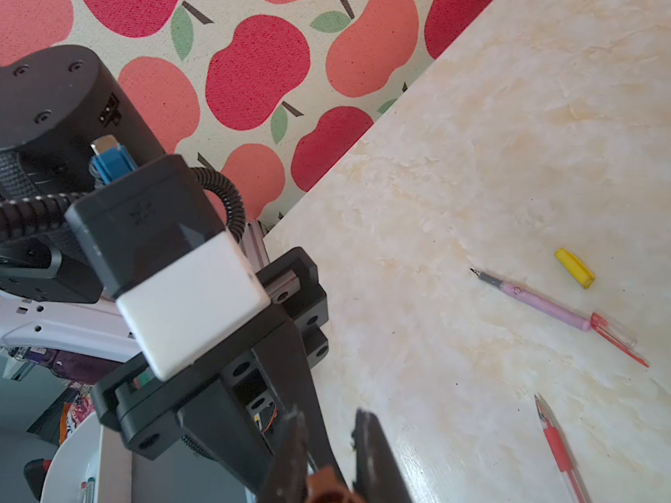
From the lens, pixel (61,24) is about 0.481 m away.
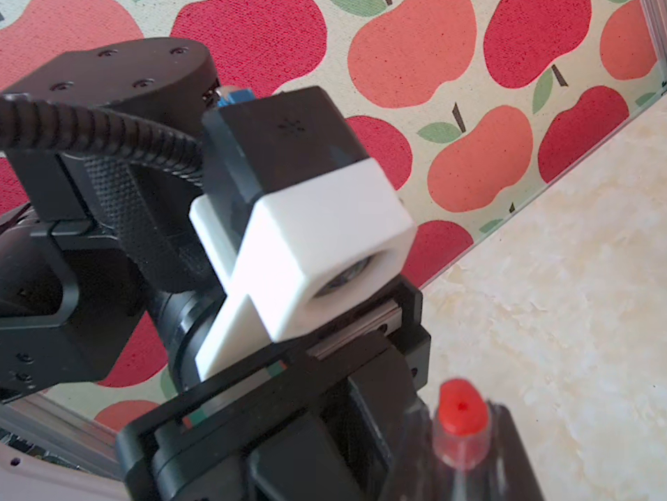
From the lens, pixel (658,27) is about 0.598 m away.
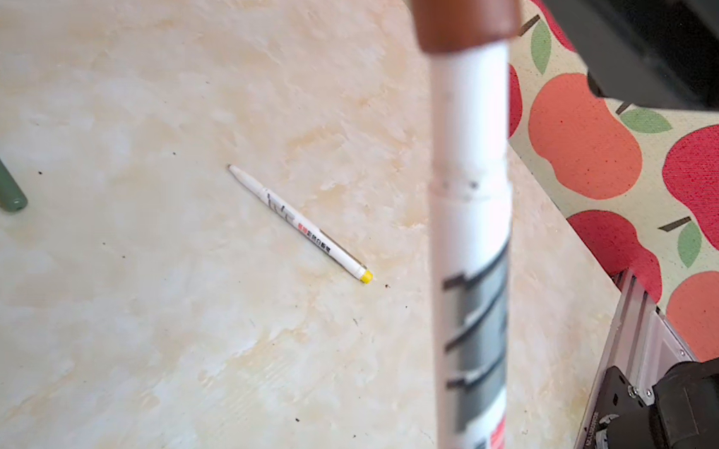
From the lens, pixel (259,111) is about 0.423 m away.
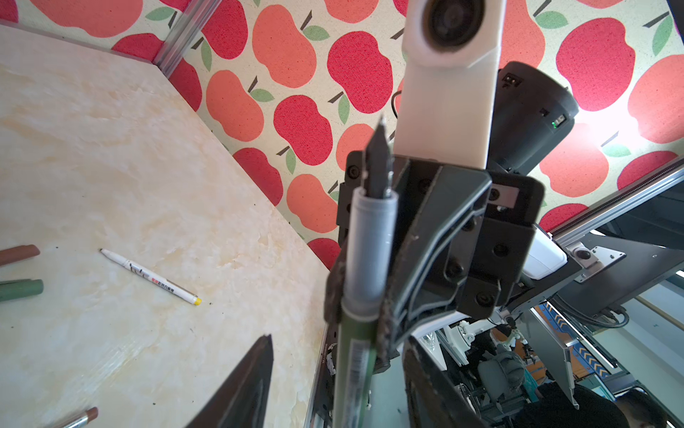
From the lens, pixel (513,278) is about 0.118 m away.
